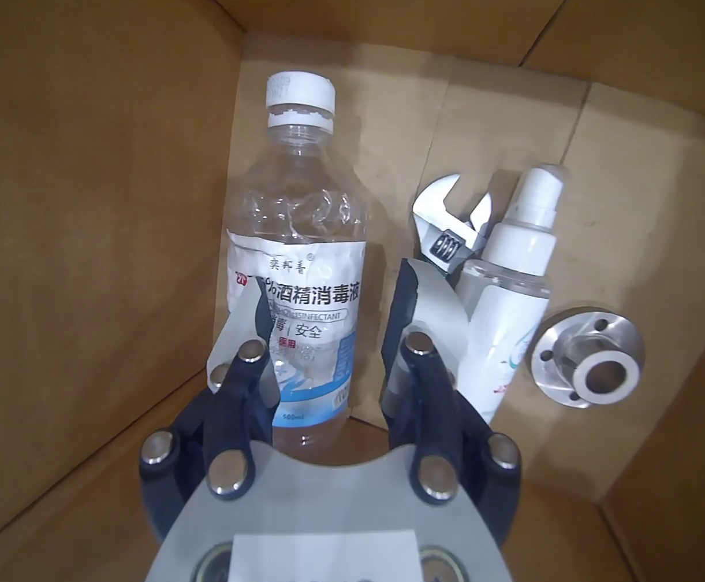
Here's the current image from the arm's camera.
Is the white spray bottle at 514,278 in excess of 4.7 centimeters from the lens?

yes

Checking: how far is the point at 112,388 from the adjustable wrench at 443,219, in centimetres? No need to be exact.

approx. 18 centimeters

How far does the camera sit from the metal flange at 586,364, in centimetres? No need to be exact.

approx. 13 centimeters

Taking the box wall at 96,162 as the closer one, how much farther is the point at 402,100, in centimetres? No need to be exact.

approx. 4 centimeters

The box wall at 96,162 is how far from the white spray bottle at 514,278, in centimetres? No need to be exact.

approx. 17 centimeters

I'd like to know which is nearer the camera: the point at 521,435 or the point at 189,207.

the point at 189,207

